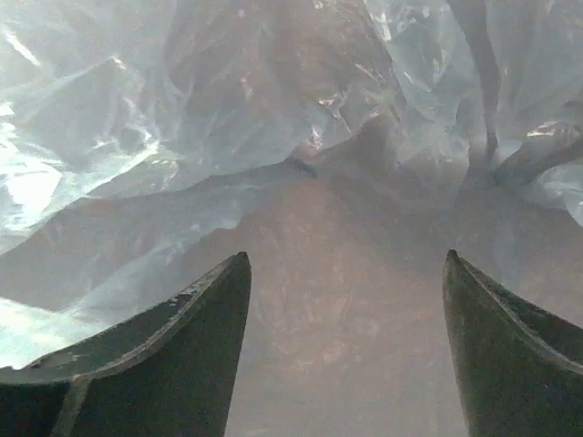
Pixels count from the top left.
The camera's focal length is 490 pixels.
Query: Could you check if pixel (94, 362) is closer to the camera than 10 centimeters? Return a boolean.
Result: True
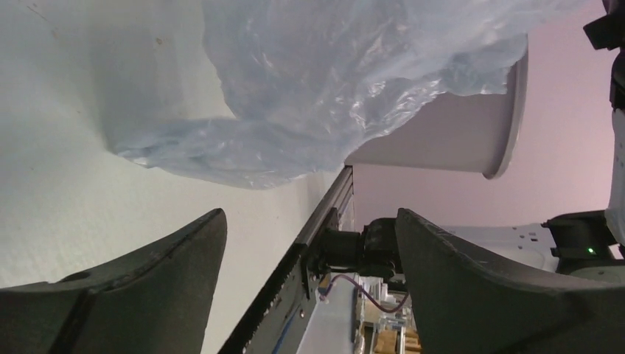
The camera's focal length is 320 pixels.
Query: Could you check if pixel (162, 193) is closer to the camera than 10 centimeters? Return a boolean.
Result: False
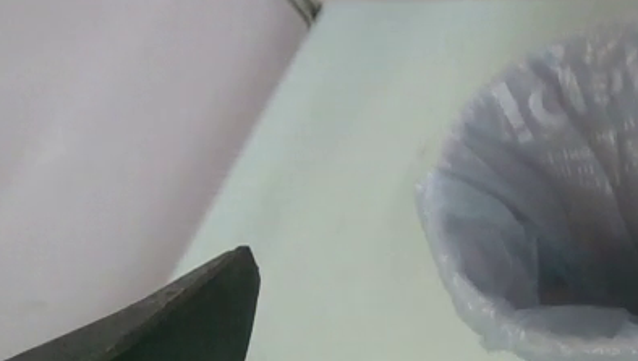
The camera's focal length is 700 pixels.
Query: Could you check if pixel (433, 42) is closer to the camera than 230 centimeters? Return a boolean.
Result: True
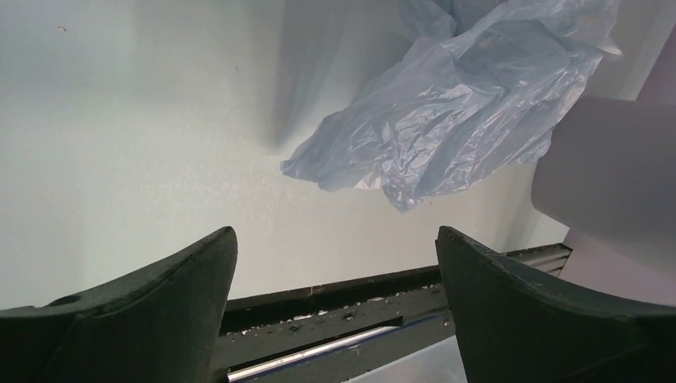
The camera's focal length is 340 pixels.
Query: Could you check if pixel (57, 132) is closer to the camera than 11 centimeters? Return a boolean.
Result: False
